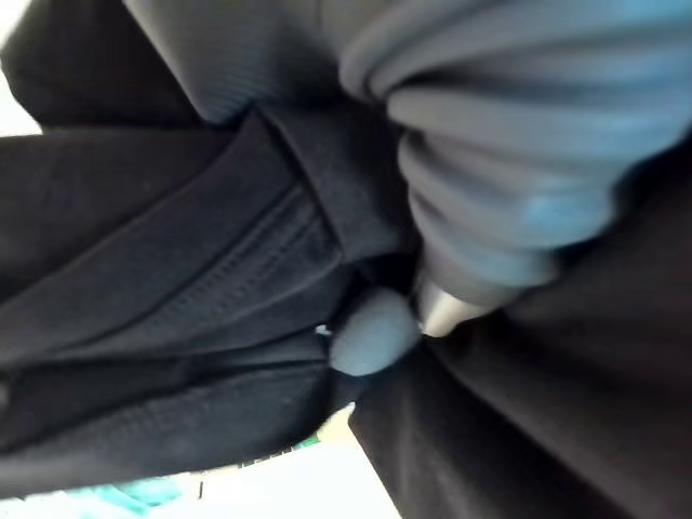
How far are the spot at (251, 303) and the spot at (528, 400) from each other in cm? A rough figure will do.
=> ~6 cm
depth from camera for the spot at (226, 414)
(Unit: cm) A rough figure will do.
=> ~8 cm
How far is the spot at (226, 414) located from the spot at (620, 362) in cm? A rough figure will do.
=> ~8 cm
In this photo, does the spot at (424, 498) lie less than 6 cm from the point the shot was taken from?
=> no
Looking at this photo, what's the depth of the spot at (106, 282) in cm? A rough figure will do.
=> ~8 cm
What's the straight distance from the spot at (316, 111) over to the spot at (106, 282) in cm? A rough figure will do.
=> ~6 cm
What distance separates the spot at (620, 362) from the camera in cm? A rough figure will do.
=> ~6 cm
What's the range from the camera to the spot at (251, 303) in cm? A rough figure will do.
=> ~8 cm
